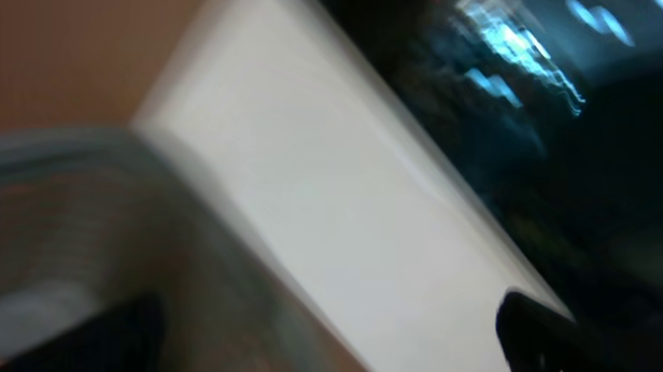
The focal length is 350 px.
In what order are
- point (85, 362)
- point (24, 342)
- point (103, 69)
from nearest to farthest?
1. point (85, 362)
2. point (24, 342)
3. point (103, 69)

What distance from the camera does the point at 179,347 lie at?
47.9 centimetres

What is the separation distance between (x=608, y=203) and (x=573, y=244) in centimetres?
10.3

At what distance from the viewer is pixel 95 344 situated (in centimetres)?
6.9

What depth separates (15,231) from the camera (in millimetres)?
401

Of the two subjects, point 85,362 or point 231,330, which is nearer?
point 85,362

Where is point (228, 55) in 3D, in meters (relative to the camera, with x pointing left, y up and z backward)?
(0.182, 0.232, -0.616)

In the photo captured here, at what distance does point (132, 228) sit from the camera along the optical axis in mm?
519

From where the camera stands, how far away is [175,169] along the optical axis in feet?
2.10

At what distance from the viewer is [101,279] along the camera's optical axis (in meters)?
0.45

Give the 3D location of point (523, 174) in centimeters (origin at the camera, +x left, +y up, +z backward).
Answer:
(-39.4, 2.3, -71.7)

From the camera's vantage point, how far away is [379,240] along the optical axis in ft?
2.03

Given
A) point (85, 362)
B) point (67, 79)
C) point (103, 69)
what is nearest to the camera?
point (85, 362)

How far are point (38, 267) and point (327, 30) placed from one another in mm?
500

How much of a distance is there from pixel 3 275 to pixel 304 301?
0.46 meters

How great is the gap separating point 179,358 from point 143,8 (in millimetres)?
514

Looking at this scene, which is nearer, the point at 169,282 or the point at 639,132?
the point at 169,282

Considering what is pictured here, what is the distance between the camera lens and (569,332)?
0.07m

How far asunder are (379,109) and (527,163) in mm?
369

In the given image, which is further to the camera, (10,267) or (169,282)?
(169,282)

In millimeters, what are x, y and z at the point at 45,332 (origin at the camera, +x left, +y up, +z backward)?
(308, -159, -371)

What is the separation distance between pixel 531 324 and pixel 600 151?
0.75 metres

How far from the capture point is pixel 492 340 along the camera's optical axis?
602mm
